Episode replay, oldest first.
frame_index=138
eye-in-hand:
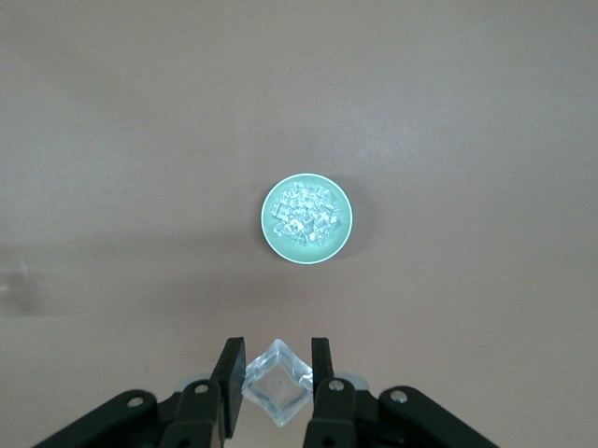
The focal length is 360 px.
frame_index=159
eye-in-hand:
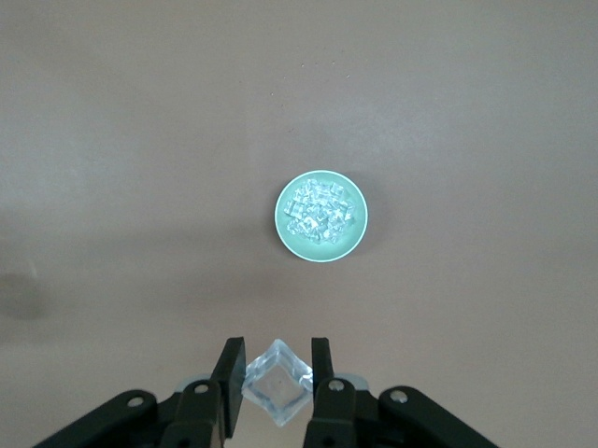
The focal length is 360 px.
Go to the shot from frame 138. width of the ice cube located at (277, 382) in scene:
3.4 cm
